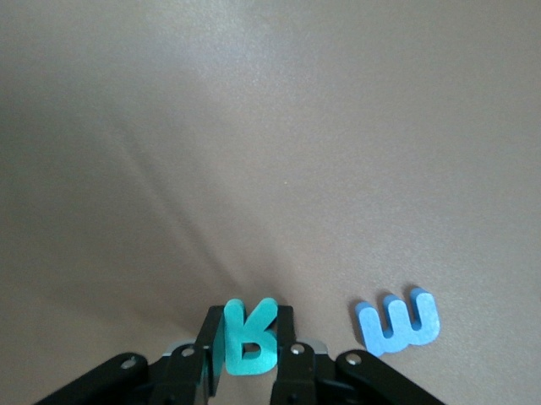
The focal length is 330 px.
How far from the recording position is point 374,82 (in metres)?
0.161

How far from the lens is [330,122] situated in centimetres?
16.1

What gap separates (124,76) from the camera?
16.0 centimetres

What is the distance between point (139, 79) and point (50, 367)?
0.149 metres

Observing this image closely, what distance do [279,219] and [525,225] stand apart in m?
0.123

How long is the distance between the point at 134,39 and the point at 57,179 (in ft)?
0.259

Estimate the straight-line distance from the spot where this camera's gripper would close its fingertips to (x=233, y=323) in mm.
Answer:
16

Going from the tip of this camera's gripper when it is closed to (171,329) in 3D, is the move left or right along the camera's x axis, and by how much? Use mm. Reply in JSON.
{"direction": "left", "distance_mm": 39}

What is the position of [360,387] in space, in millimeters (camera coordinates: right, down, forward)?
(27, 56, 99)

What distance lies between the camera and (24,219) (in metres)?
0.160

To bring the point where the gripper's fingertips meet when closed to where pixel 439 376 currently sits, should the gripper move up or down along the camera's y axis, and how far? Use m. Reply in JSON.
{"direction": "down", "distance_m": 0.027}

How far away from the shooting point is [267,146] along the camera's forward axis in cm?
16.1

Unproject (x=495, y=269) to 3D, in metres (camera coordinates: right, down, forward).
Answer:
(0.112, 0.033, 0.162)

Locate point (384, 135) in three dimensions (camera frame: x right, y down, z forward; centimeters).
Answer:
(5.5, -3.4, 16.2)

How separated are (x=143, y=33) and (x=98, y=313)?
0.140 m

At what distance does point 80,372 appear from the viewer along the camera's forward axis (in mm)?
161

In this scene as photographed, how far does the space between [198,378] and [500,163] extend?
0.167 m

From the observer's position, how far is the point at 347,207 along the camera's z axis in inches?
6.36

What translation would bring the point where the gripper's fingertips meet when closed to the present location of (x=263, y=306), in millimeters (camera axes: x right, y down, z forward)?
(7, -12, -12)

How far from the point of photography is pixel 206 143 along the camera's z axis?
16.1 cm

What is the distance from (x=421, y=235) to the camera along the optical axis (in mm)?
162

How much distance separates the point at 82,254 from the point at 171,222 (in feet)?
0.154
